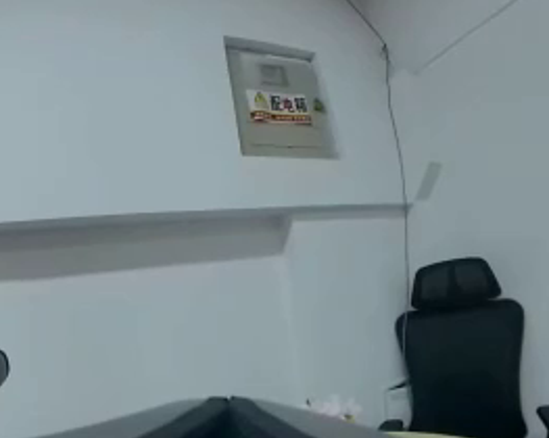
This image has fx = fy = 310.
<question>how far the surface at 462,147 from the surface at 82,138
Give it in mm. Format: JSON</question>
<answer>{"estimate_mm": 1516}</answer>
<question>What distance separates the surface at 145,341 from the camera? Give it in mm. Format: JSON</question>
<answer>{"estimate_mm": 936}</answer>
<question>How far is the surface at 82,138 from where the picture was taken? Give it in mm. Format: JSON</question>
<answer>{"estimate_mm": 865}</answer>
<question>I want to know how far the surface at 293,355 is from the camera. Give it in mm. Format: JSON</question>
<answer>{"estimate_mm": 1183}</answer>
